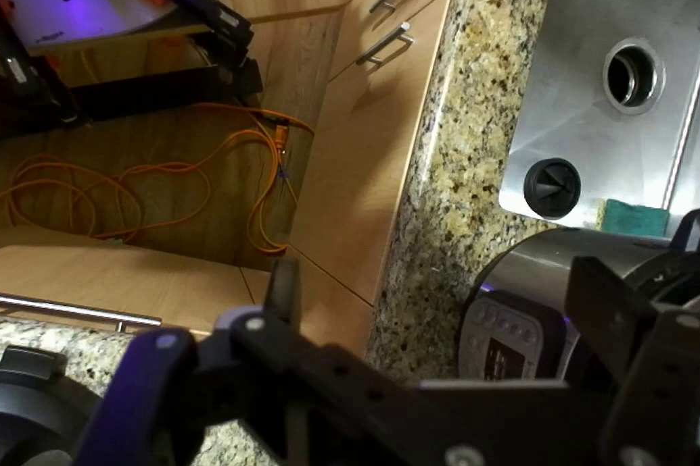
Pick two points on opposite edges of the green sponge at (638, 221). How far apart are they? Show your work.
Real size ≈ 9.9 cm
Edge pixels: (601, 214), (666, 227)
Size in pixels = √((666 - 601)² + (227 - 214)²) = 66 px
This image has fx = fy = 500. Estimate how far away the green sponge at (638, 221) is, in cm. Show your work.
Depth = focal length × real size / size in pixels = 500 × 9.9 / 66 = 75.0 cm
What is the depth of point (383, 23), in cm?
77.0
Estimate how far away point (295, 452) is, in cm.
9.8
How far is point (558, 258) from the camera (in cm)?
41.5
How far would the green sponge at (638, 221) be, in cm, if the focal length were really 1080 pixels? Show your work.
Depth = focal length × real size / size in pixels = 1080 × 9.9 / 66 = 162.0 cm
